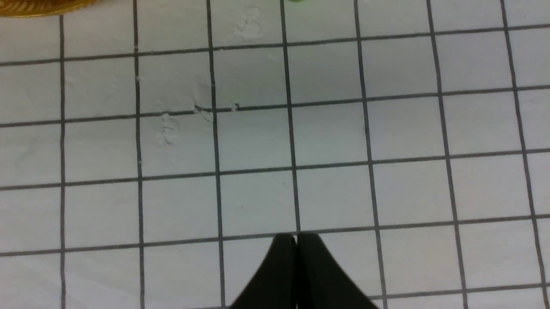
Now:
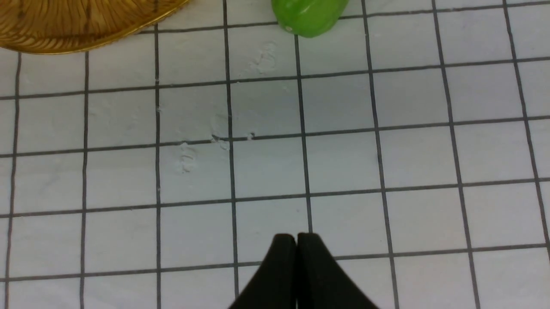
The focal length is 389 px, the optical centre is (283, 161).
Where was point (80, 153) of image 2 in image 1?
[58, 125]
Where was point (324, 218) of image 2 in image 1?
[311, 191]
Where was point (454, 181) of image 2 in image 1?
[442, 153]
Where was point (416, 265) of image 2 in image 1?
[402, 237]
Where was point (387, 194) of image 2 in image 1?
[374, 166]
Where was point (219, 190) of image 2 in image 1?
[203, 163]
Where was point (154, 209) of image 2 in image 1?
[135, 183]
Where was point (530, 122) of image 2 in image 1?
[519, 92]
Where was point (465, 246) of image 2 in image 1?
[451, 218]
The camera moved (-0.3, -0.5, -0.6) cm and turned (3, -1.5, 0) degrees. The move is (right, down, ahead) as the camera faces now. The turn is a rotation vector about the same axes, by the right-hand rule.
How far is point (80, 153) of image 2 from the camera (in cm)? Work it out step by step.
Match in image 1: (58, 125)
Lens distortion: small
Without the rotation = (58, 125) rotated by (-3, 1.5, 0) degrees = (72, 146)
Shift in x = 72 − 80 = -8 px, too small to triangulate
Depth ≈ 26.1 cm
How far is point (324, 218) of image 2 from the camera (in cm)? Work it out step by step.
Match in image 1: (311, 191)
Lens distortion: small
Without the rotation = (311, 191) rotated by (-3, 1.5, 0) degrees = (321, 212)
Shift in y = 212 − 218 = -6 px, too small to triangulate
Depth ≈ 25.1 cm
